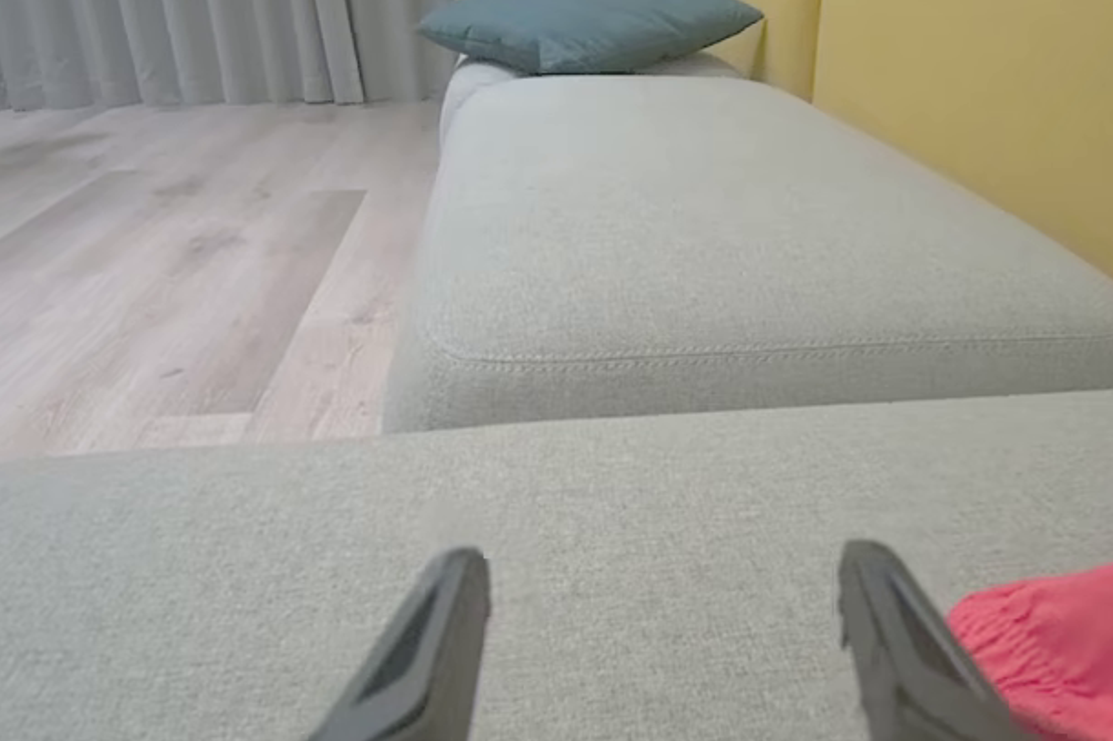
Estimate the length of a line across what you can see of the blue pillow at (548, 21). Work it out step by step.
Real size ≈ 63.8 cm
Opposite edges: (420, 24), (759, 18)
Apparent size = √((759 − 420)² + (24 − 18)²) = 339 px
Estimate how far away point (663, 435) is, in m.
0.40
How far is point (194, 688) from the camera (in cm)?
25.1
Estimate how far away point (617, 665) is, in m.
0.26
